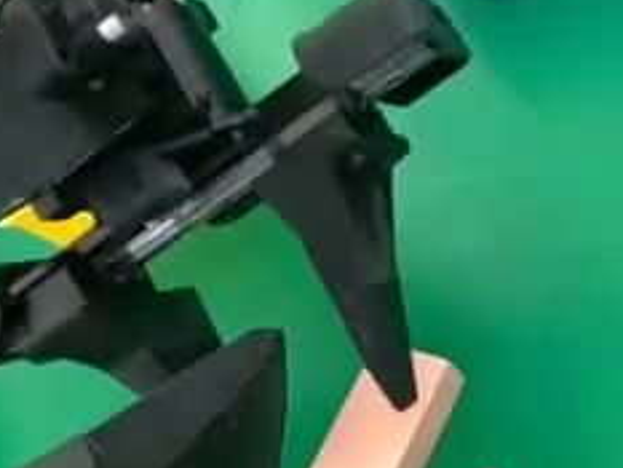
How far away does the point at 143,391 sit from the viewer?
0.280m

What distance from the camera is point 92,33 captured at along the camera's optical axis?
0.212m

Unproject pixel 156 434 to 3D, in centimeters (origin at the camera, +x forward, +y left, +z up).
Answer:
(7.7, 1.3, -1.7)

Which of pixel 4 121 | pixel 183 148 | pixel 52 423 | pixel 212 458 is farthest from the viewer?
pixel 52 423

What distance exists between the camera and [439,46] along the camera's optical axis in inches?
8.93

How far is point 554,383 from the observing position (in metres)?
0.259

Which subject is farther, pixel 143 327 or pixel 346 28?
pixel 143 327

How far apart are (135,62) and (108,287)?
7.7 centimetres

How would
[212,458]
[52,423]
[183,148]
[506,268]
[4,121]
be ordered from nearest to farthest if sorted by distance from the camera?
[212,458] → [4,121] → [183,148] → [506,268] → [52,423]

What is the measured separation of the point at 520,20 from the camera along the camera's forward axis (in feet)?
1.218

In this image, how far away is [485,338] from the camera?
0.931 feet

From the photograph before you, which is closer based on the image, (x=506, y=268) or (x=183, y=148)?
(x=183, y=148)

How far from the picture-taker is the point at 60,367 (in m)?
0.400

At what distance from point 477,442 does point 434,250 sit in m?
0.082

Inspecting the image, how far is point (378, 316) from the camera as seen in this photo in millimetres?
243

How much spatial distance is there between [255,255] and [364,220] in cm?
13.6

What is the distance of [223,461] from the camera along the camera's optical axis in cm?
8.3

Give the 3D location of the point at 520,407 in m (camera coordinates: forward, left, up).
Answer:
(0.261, -0.065, -0.053)

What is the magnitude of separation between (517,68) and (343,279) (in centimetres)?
15.7

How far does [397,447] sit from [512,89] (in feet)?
0.529

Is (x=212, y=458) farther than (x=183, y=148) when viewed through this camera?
No

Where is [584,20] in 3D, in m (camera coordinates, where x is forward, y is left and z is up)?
(0.348, -0.114, 0.089)

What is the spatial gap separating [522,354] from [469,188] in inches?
3.15
